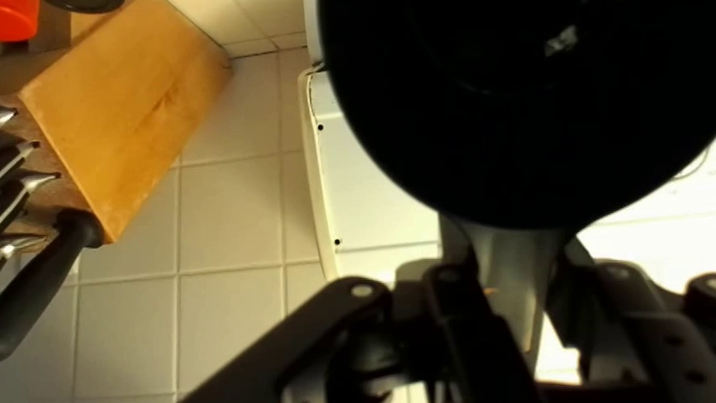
In this image, the depth of the point at [343, 270] is roughly 0.485 meters.
The estimated depth of the point at [659, 230] from the camera is 0.423 meters.
In this image, the depth of the point at [367, 168] is roughly 0.468 meters.
The distance from the camera to the point at [142, 263] is 0.638 meters.
From the lens, the point at [81, 285] is about 0.654 meters away.
